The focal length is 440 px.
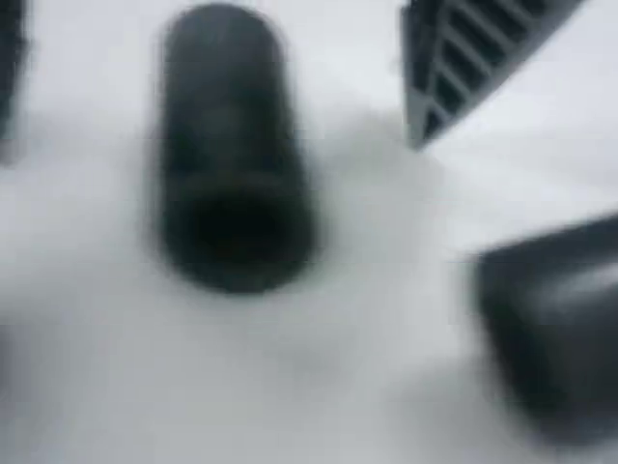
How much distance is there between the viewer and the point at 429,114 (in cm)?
8.2

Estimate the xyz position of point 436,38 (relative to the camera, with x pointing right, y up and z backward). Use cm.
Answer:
(2.1, 2.9, -6.8)

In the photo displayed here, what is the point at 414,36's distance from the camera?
7.1 centimetres

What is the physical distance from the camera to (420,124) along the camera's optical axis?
0.281 feet

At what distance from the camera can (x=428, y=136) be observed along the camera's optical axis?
88 millimetres

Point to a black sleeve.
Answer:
(232, 155)

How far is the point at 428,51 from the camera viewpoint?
0.232ft

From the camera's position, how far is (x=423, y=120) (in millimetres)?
84

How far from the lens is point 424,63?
73 mm

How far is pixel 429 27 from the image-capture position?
0.068m
